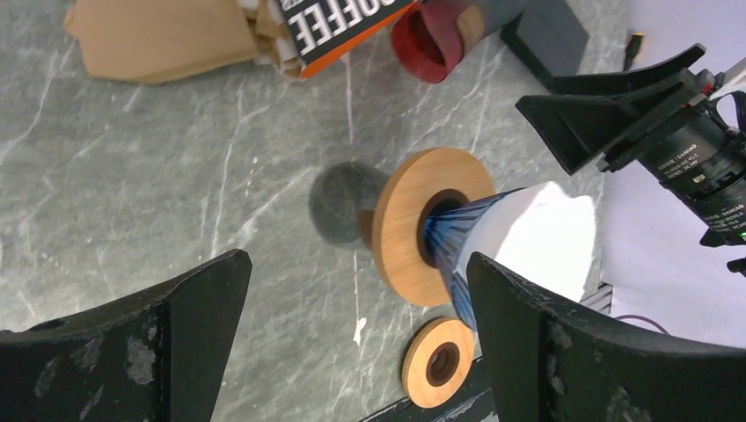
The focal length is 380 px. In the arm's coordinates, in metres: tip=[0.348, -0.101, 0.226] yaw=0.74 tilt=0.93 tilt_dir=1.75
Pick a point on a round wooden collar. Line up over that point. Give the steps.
Round wooden collar: at (442, 171)
Where the gripper would land: (217, 203)
Offset right in the image ≈ 0.120 m
Offset up in the image ≈ 0.030 m
Image right, in the arm's axes = (cos(yaw), sin(yaw)) = (cos(0.74), sin(0.74)) = (0.738, 0.674)
Image up, in the arm's axes = (-sin(yaw), cos(yaw)) = (-0.674, 0.738)
Move = offset right * image right + offset up * image up = 0.120 * (0.738, 0.674) + 0.030 * (-0.674, 0.738) = (0.068, 0.103) m
Goal = tip + move = (0.348, -0.101) + (0.068, 0.103) = (0.416, 0.002) m
Distance to move = sqrt(0.068^2 + 0.103^2) = 0.123 m
Lined up before moving (within 0.02 m)? 0.123 >= 0.02, so no
